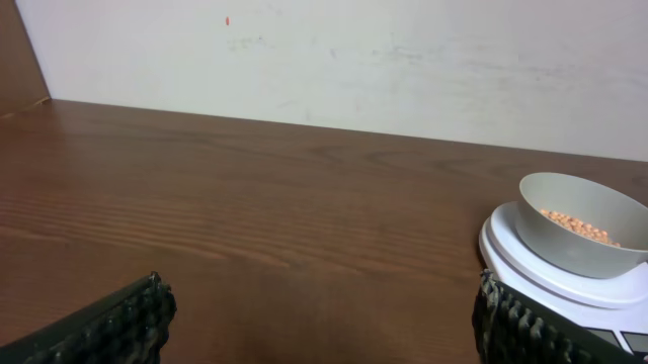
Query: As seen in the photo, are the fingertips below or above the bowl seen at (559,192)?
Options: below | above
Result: below
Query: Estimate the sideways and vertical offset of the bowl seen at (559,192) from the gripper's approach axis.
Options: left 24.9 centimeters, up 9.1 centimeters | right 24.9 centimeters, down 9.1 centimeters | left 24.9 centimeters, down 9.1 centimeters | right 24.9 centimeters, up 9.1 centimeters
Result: right 24.9 centimeters, down 9.1 centimeters
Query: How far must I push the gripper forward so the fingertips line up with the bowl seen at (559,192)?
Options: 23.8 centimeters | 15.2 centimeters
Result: 23.8 centimeters
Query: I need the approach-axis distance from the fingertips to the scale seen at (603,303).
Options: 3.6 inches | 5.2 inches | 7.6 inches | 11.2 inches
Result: 5.2 inches
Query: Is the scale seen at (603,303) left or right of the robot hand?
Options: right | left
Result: right
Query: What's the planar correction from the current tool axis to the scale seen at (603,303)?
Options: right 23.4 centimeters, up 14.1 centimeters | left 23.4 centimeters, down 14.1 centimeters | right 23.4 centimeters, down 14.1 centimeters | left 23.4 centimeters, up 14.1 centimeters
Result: right 23.4 centimeters, down 14.1 centimeters
